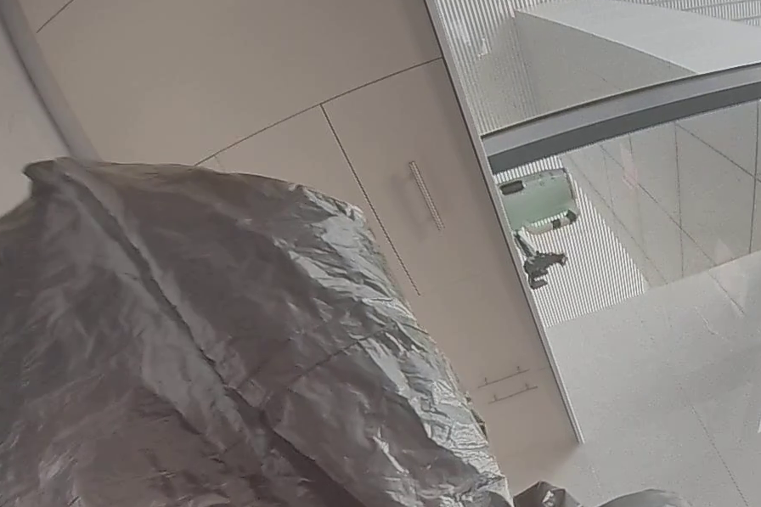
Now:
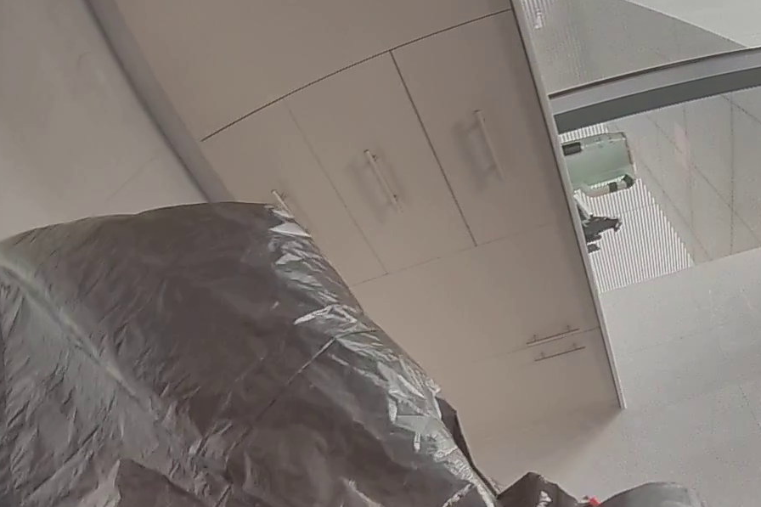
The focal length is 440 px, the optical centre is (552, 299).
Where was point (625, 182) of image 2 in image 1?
[568, 217]
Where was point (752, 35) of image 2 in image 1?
[694, 57]
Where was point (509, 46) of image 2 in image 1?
[441, 94]
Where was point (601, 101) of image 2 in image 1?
[545, 137]
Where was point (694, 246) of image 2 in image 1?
[643, 271]
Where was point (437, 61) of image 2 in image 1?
[369, 112]
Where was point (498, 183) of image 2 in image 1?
[437, 231]
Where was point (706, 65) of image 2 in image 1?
[649, 95]
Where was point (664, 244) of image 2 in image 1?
[615, 272]
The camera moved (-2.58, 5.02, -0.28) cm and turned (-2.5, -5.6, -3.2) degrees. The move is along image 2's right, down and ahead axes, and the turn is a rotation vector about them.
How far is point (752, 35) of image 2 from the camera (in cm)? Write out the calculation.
In image 1: (694, 57)
Lens distortion: too large to triangulate
Depth ≈ 123.6 cm
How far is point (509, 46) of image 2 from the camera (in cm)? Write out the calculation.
In image 1: (441, 94)
Lens distortion: too large to triangulate
Depth ≈ 69.3 cm
